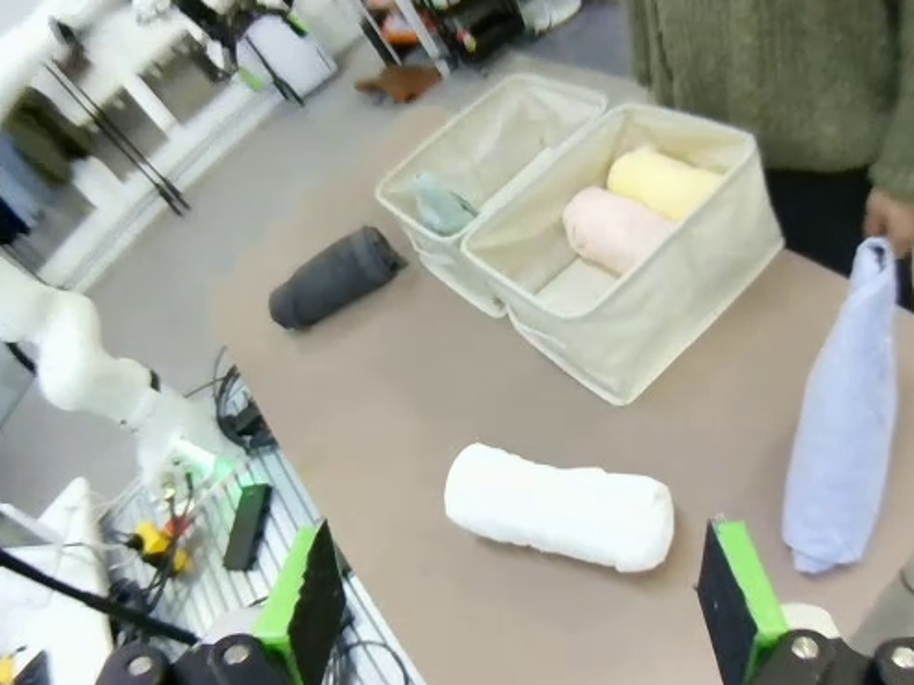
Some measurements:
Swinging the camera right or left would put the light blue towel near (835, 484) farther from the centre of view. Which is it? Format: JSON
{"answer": "left"}
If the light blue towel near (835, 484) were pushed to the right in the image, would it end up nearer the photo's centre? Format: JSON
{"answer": "no"}
